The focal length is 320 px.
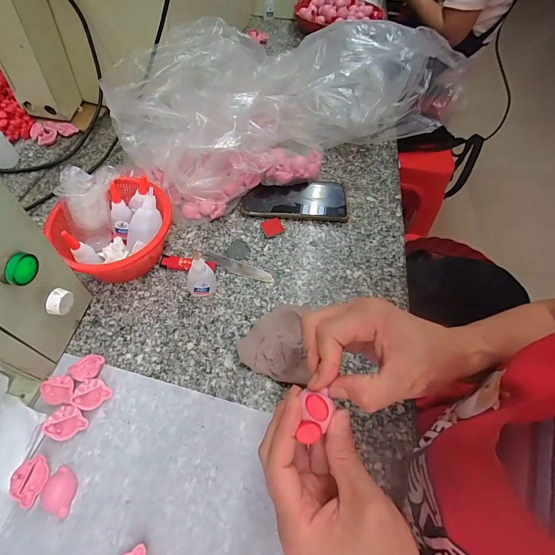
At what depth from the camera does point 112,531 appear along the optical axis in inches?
11.68

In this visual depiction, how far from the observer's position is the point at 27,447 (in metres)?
0.305

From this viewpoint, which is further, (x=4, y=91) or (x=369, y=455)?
(x=4, y=91)

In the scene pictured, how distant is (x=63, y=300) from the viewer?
0.310 metres

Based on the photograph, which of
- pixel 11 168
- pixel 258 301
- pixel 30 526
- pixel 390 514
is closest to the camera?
pixel 390 514

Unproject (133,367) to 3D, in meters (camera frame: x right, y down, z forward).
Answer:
(-0.163, 0.099, 0.365)

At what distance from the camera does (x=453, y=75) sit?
1.083 meters

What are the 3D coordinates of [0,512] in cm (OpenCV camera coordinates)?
(-24.4, 20.4, 29.1)

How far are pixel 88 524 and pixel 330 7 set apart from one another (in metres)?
1.103

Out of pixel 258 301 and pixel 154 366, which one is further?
pixel 258 301

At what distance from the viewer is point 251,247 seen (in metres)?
0.464

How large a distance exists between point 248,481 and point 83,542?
14.5 cm

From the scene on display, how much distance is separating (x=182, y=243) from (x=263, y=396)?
0.232 meters

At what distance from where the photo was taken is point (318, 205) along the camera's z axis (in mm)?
678

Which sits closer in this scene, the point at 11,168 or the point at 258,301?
the point at 258,301

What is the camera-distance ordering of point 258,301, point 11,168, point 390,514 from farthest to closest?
point 11,168
point 258,301
point 390,514

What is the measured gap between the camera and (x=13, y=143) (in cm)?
53.5

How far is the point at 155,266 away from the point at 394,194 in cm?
39.6

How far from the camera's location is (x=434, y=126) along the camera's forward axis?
63.6 centimetres

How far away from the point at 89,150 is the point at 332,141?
0.444 metres

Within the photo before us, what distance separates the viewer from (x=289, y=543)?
210mm

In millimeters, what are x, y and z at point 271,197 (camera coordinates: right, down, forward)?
(-13, -137, 534)

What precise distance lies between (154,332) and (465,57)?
1.235m
